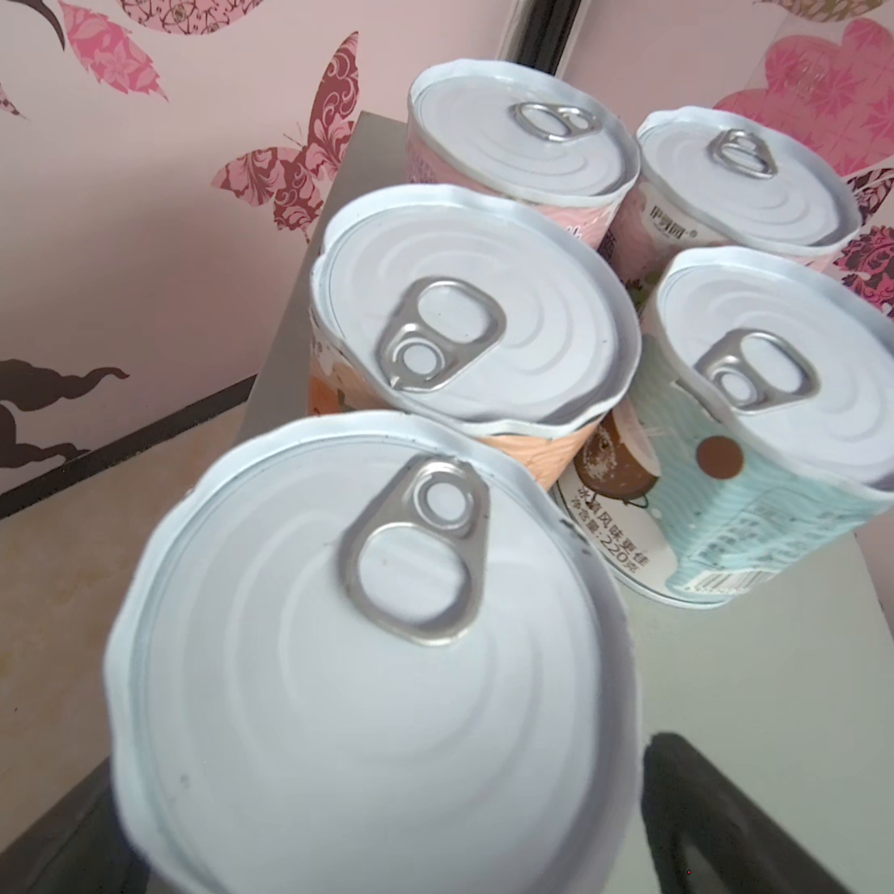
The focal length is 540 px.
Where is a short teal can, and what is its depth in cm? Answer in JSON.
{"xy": [779, 426], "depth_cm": 11.9}
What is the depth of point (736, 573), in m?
0.147
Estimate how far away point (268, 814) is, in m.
0.065
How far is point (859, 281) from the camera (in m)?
0.481
